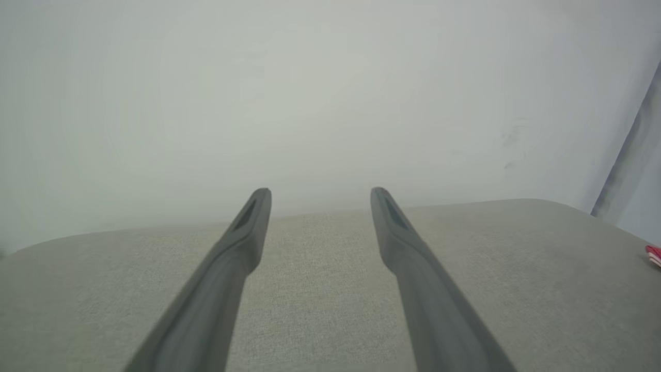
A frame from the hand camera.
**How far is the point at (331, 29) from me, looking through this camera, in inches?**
Roughly 21.0 inches

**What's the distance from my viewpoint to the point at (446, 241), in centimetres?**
Roughly 39.4 centimetres

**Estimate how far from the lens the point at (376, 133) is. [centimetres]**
Roughly 64.0 centimetres

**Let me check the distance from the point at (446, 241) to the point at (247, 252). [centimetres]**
Roughly 38.5 centimetres

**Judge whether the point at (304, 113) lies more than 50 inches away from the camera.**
No

